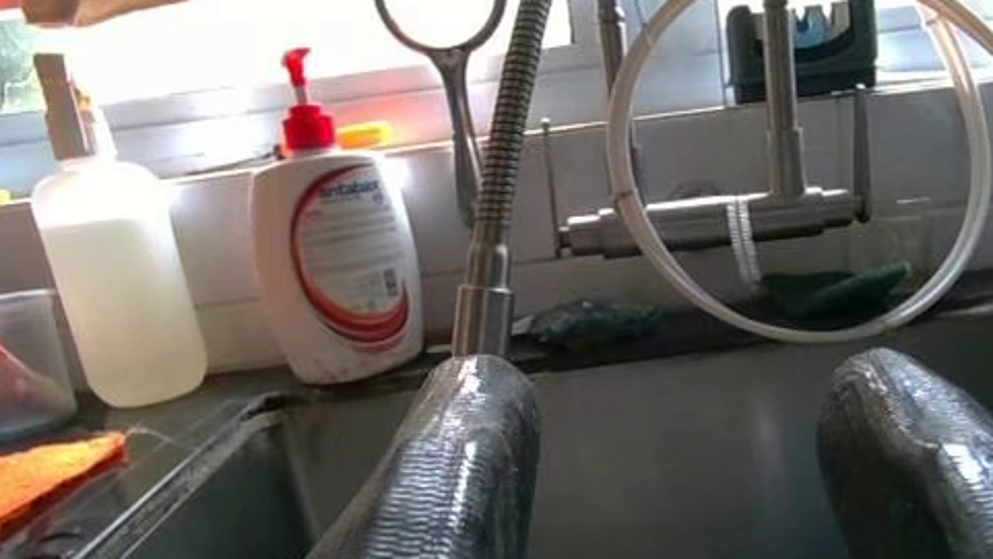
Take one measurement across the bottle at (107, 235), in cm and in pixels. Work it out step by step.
Physical size ~ 19.1 cm
Opposite edges: (65, 65), (150, 403)
Size in pixels = sqrt((150 - 65)**2 + (403 - 65)**2) = 349 px
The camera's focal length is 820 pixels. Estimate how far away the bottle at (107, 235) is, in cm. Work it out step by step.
Depth = focal length * physical size / size in pixels = 820 * 19.1 / 349 = 44.9 cm
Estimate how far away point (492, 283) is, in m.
0.320
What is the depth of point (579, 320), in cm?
47.4
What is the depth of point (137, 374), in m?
0.483
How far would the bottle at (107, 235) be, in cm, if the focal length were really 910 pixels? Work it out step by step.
Depth = focal length * physical size / size in pixels = 910 * 19.1 / 349 = 49.8 cm
